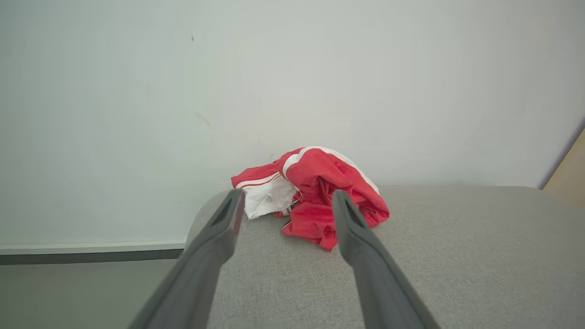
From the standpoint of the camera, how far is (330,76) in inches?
20.27

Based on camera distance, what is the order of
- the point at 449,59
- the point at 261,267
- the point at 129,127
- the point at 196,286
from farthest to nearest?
the point at 449,59 → the point at 129,127 → the point at 261,267 → the point at 196,286

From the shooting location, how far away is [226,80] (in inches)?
18.75

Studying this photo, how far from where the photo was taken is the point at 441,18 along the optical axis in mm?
496

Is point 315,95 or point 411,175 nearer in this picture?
point 315,95

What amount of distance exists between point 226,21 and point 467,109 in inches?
27.28

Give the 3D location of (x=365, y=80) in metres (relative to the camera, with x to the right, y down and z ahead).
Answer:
(0.188, -0.249, 0.537)

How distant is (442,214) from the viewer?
0.404 metres

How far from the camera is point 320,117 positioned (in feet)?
1.836

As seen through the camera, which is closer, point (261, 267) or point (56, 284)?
point (261, 267)

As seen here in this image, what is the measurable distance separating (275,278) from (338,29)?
0.506 meters

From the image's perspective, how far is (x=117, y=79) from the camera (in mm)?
433

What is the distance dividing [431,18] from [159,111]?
0.654 metres

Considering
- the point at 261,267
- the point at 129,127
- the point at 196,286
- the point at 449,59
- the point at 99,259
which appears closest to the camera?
the point at 196,286

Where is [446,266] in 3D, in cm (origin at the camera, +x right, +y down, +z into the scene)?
(20.9, 11.1, 28.4)

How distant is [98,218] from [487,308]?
80.1 centimetres

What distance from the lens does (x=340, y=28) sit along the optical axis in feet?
1.538

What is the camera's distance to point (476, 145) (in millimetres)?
714

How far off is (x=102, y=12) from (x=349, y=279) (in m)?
0.597

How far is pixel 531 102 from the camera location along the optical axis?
672mm

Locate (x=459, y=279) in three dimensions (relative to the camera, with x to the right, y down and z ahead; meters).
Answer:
(0.213, 0.122, 0.266)

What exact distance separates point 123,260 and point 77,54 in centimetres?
54.3

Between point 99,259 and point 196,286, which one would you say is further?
point 99,259
